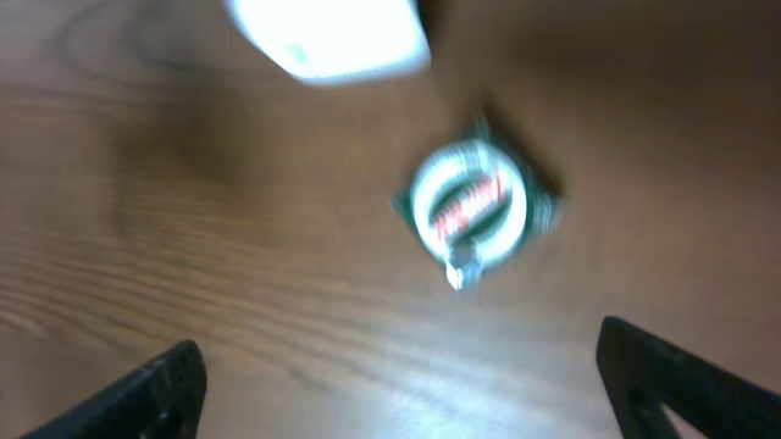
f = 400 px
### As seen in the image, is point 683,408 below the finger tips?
yes

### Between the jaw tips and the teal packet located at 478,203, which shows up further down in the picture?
the jaw tips

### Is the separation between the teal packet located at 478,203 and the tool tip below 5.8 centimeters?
no

